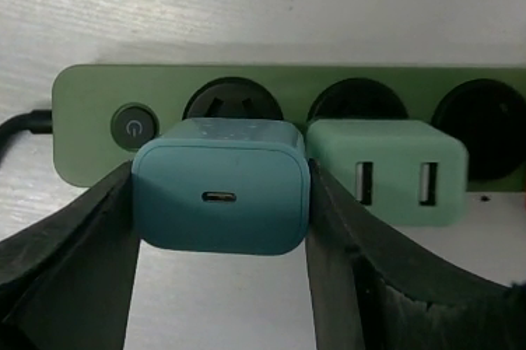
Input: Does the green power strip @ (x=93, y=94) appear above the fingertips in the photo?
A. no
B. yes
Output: B
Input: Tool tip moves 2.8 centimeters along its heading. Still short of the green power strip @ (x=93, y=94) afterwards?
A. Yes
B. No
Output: A
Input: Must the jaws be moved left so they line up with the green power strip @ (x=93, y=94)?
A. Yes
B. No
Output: A
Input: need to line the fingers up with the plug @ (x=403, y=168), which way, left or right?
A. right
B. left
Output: A
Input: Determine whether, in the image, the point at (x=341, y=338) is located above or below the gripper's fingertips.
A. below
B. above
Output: A
